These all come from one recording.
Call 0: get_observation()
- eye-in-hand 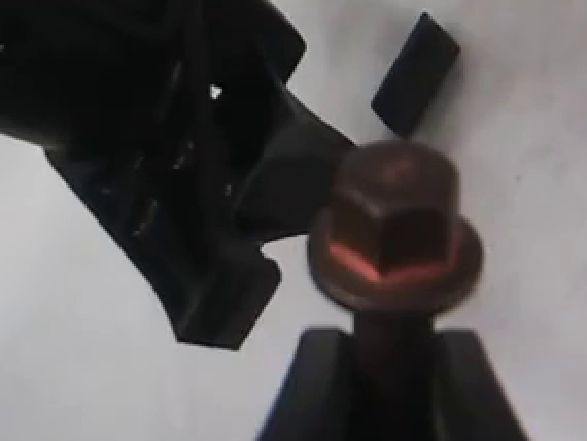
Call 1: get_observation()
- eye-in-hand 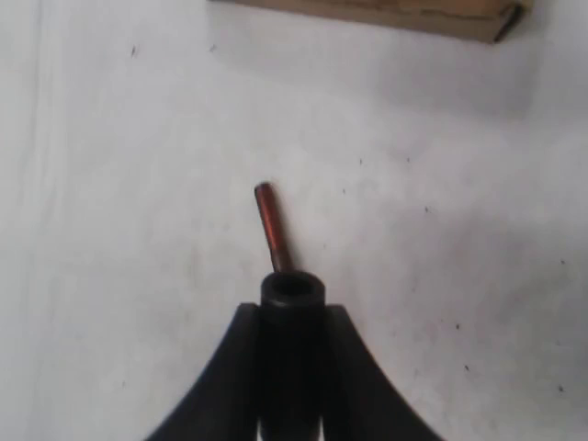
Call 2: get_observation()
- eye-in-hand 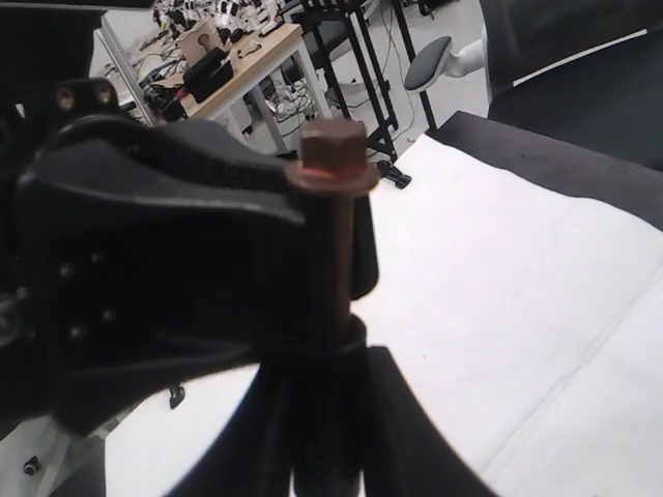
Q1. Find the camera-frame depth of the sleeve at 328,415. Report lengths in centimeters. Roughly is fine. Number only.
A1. 10

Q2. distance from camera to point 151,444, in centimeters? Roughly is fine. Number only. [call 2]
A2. 53

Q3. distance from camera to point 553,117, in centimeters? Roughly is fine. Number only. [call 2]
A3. 91

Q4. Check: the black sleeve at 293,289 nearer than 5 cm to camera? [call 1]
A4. nope

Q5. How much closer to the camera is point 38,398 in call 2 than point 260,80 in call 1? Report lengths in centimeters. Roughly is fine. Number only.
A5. 10

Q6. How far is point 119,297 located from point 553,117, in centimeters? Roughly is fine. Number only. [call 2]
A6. 92

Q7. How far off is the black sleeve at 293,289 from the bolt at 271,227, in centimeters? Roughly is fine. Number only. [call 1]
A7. 12

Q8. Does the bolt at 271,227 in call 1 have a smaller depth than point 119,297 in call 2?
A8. nope

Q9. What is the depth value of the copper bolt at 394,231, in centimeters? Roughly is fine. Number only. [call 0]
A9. 10

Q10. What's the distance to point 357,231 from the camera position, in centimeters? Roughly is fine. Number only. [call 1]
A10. 22

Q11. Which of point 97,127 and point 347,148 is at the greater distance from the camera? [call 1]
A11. point 97,127

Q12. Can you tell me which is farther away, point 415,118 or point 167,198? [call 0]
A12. point 415,118

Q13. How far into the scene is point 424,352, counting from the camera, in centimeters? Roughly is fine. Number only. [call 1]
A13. 22

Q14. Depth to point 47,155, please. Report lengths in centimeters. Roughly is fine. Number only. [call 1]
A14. 28

